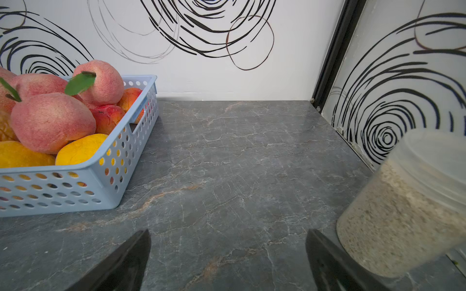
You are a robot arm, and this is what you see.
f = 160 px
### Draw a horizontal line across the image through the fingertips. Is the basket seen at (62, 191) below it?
No.

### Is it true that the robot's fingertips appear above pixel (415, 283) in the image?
Yes.

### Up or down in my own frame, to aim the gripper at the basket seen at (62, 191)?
In the gripper's own frame, pointing straight at the basket seen at (62, 191) requires the gripper to move down.

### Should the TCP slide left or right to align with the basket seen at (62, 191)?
Relative to my fingers, the basket seen at (62, 191) is on my left.

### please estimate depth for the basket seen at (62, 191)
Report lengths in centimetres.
The basket seen at (62, 191) is at a depth of 17.6 centimeters.

